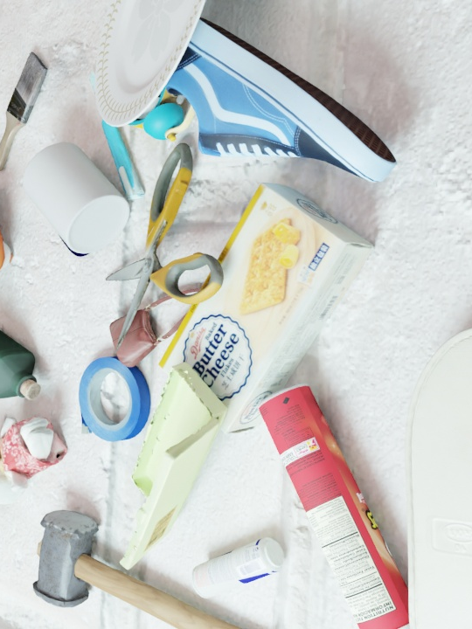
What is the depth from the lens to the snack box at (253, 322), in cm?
72.8
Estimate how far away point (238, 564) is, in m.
0.741
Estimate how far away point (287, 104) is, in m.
0.664
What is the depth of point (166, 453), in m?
0.719
